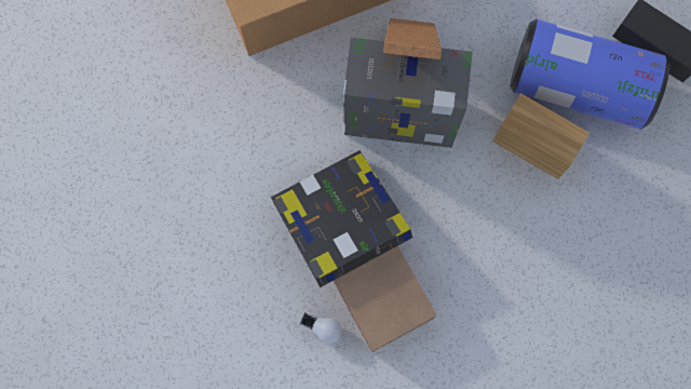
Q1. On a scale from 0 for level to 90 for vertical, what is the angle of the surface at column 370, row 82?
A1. 0 degrees

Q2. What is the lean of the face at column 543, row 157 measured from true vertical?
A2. 1 degree

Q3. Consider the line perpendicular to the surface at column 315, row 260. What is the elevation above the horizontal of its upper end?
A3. 68 degrees

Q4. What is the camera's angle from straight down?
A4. 12 degrees

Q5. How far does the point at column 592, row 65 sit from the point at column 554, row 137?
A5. 0.068m

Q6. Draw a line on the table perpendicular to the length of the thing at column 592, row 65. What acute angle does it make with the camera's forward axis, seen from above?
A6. 17 degrees

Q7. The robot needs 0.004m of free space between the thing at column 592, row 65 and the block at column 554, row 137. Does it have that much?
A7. Yes

